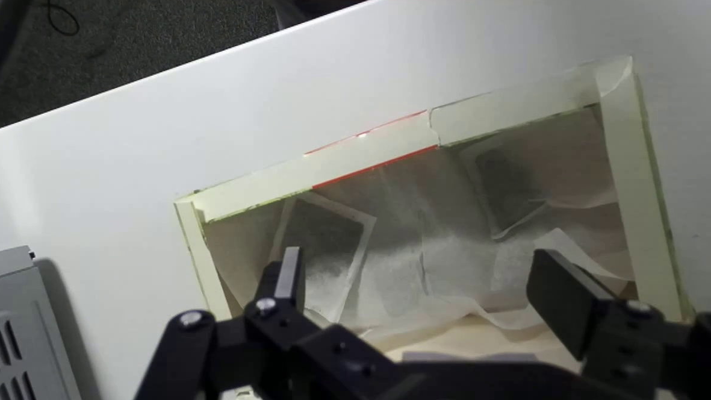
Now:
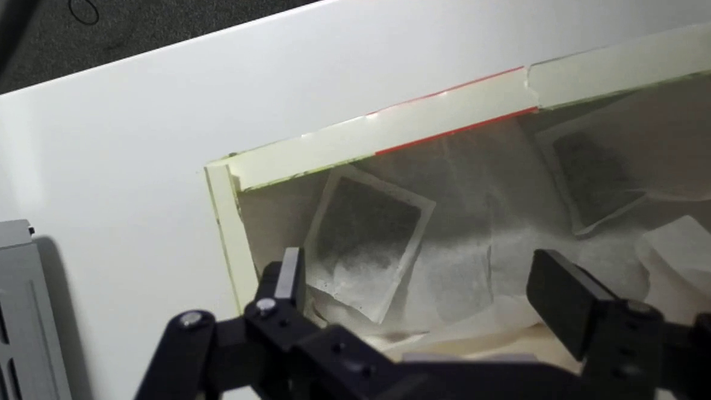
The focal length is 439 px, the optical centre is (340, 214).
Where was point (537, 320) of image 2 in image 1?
[469, 312]
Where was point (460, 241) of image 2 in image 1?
[399, 249]
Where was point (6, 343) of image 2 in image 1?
[19, 358]
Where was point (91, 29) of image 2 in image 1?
[72, 38]
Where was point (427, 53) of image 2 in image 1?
[371, 77]
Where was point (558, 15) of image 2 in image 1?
[483, 38]
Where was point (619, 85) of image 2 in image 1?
[500, 124]
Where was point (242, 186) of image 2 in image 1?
[206, 218]
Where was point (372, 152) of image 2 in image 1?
[310, 186]
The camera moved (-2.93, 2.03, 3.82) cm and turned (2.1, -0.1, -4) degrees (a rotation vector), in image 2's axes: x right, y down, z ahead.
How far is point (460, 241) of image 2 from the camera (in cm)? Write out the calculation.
Same point in image 1: (399, 249)
Lens distortion: small
Corrected for the turn = (399, 249) rotated by (-2.1, 0.1, 4) degrees = (397, 269)
Parallax in x = 397 − 460 = -63 px
Pixels from centre = 397 − 340 = 57 px
Depth = (focal length × move right − pixels from centre × move ahead) / parallax = (439 × (-2.93) − 57 × 3.82) / (-63) = (-1286.27 − 217.74) / (-63) = -1504.01 / (-63) = 23.9 cm
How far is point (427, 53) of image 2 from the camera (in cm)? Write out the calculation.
Same point in image 1: (371, 77)
Lens distortion: small
Corrected for the turn = (371, 77) rotated by (-2.1, 0.1, 4) degrees = (380, 97)
Parallax in x = 380 − 427 = -47 px
Pixels from centre = 380 − 340 = 40 px
Depth = (focal length × move right − pixels from centre × move ahead) / parallax = (439 × (-2.93) − 40 × 3.82) / (-47) = (-1286.27 − 152.8) / (-47) = -1439.07 / (-47) = 30.6 cm
